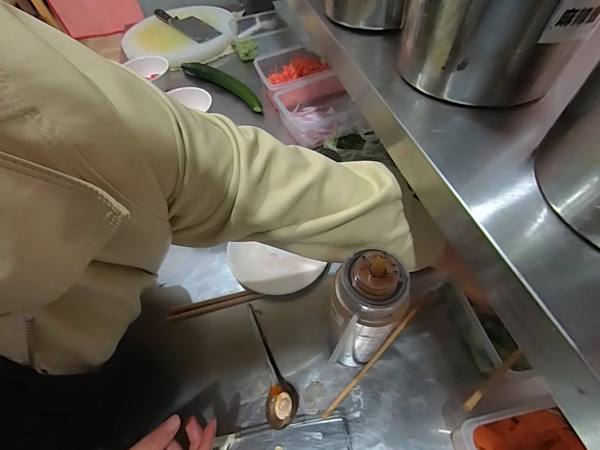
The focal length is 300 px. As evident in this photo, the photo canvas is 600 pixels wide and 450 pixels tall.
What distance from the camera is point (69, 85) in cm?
15.1

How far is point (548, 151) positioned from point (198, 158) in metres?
0.243

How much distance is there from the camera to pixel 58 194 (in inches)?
5.86

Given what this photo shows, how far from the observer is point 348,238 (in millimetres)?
297

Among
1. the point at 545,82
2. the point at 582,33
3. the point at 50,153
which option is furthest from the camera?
the point at 545,82

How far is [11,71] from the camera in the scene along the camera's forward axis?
13.7 cm

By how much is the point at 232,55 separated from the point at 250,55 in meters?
0.073

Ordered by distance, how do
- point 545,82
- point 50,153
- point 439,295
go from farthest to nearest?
1. point 439,295
2. point 545,82
3. point 50,153

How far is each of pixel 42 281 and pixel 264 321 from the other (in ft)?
1.118

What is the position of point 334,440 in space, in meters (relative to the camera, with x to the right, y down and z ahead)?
(0.043, 0.265, 0.362)

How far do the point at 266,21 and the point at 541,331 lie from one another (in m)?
1.124

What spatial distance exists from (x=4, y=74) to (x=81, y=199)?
6.2 centimetres

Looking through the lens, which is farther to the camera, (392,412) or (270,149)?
(392,412)

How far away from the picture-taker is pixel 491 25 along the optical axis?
203 millimetres

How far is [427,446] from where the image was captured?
0.354 meters

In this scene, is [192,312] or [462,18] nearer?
[462,18]

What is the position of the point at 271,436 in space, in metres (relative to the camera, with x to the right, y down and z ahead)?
(-0.036, 0.264, 0.369)

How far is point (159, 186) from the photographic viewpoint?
19.2 cm

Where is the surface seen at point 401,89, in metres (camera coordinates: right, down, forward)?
(0.091, -0.121, 0.262)

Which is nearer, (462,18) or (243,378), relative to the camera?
(462,18)

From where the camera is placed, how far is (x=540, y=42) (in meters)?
0.194

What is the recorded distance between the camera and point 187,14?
1.073 metres

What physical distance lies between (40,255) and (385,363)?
40.1 cm
